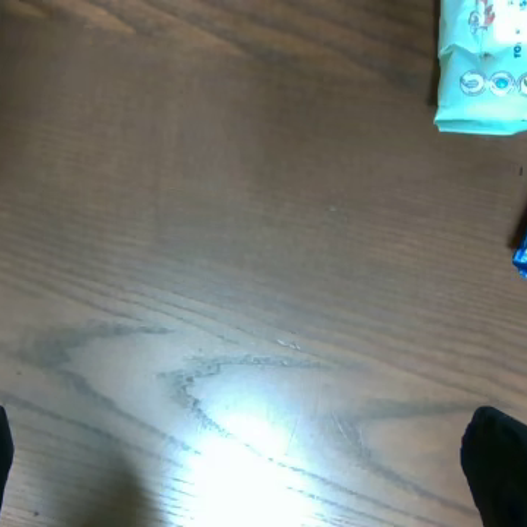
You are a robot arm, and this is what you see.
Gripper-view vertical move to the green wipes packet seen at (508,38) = Up.
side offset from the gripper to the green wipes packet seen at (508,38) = 151 millimeters right.
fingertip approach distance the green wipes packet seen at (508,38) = 216 millimeters.
